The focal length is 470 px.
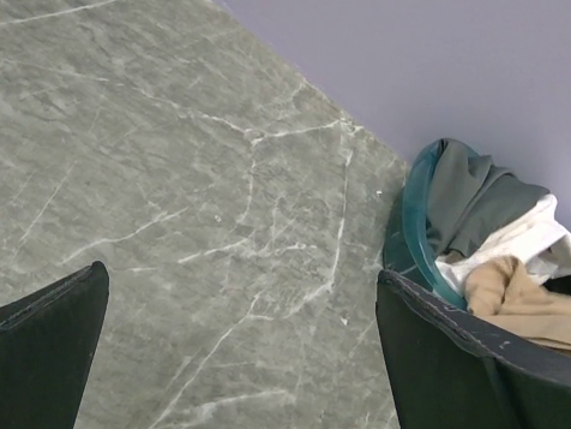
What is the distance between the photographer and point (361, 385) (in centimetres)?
48.9

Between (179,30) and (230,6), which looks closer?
(179,30)

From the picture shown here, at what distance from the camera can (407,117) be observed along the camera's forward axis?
25.50 inches

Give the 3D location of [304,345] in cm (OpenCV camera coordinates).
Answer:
(1.8, 13.0, 46.8)

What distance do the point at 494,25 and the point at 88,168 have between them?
457 millimetres

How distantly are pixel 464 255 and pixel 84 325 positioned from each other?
483 millimetres

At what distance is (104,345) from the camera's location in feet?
1.178

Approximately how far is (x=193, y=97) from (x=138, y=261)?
0.671 ft

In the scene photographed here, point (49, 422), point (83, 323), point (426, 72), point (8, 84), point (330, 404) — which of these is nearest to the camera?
point (49, 422)

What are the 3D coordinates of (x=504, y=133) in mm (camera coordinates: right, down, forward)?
(284, -104, 626)

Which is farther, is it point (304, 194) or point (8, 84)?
point (304, 194)

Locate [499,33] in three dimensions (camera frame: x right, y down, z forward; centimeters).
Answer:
(23.8, -20.2, 53.7)

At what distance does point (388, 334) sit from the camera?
0.445 ft

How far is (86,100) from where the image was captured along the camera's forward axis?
1.435 feet

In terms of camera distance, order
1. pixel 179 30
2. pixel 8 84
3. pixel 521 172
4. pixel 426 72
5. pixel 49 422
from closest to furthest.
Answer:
1. pixel 49 422
2. pixel 8 84
3. pixel 179 30
4. pixel 426 72
5. pixel 521 172

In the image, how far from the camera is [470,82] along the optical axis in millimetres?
588

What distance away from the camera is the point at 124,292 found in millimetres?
385

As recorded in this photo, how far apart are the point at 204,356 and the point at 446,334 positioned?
0.341 meters

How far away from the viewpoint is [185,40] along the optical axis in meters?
0.543

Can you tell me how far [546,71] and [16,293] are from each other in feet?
1.927

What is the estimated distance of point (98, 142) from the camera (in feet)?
1.400

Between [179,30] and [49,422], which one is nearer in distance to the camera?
[49,422]

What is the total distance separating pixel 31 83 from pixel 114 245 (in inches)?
6.58
